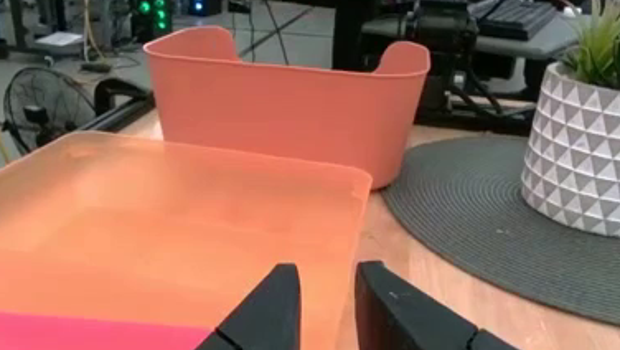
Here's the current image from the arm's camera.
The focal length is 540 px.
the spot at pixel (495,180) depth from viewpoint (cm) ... 56
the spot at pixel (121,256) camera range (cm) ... 39
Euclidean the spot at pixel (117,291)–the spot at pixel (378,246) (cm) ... 23
